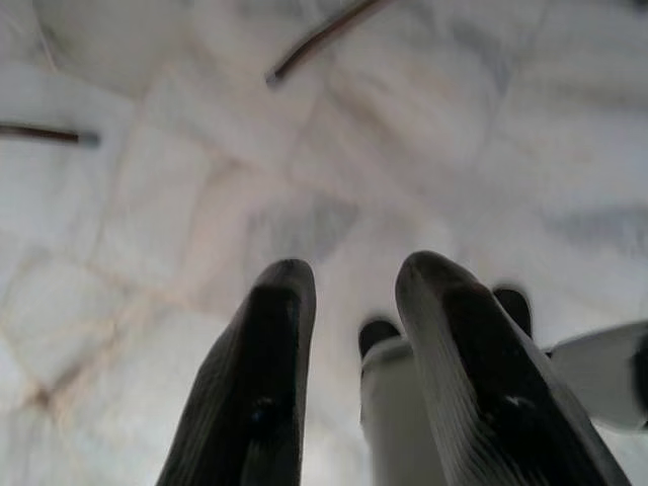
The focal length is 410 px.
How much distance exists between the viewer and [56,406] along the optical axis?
67.7cm

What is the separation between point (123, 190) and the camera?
0.71m

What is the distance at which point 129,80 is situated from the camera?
0.78 m

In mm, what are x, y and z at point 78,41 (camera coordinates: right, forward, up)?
(-504, 824, 411)

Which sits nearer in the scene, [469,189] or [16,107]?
[469,189]

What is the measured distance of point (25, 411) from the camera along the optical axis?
677 mm

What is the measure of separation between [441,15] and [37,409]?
3.094 feet

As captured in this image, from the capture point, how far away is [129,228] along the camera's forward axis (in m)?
0.70

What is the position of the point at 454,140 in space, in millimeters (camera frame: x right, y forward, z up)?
(207, 680, 173)

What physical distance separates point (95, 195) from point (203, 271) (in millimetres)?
238

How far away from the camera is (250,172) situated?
69.3 cm

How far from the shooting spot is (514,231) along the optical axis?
663mm

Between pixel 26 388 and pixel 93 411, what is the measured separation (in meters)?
0.12

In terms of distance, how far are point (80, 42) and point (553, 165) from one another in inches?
36.32

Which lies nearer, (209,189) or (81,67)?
(209,189)

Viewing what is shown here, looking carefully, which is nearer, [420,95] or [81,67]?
[420,95]

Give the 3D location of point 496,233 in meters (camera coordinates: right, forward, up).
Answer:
(0.270, 0.664, 0.018)

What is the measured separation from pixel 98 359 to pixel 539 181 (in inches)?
30.80

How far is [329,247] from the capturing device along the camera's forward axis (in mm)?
677

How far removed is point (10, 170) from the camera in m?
0.75

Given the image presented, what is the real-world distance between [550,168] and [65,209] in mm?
826
